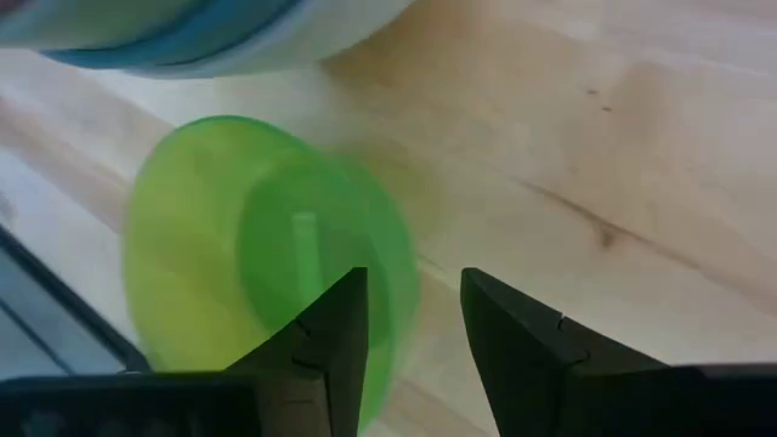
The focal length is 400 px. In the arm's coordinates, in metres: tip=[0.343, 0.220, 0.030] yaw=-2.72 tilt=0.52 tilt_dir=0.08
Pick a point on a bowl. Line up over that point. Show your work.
Bowl: at (262, 254)
Going straight down, the gripper lands at: (465, 251)
Error right in the picture ≈ -0.092 m
Error up in the picture ≈ -0.011 m
Picture right, in the arm's axes = (cos(yaw), sin(yaw)) = (cos(-2.72), sin(-2.72)) = (-0.912, -0.409)
Picture up, in the arm's axes = (-sin(yaw), cos(yaw)) = (0.409, -0.912)
Move = error right × picture right + error up × picture up = -0.092 × (-0.912, -0.409) + (-0.011) × (0.409, -0.912) = (0.079, 0.048) m
Goal = tip + move = (0.343, 0.220) + (0.079, 0.048) = (0.422, 0.268) m
Length of the move = √(0.079² + 0.048²) = 0.092 m
Lined up before the move (within 0.02 m)? 0.092 ≥ 0.02, so no
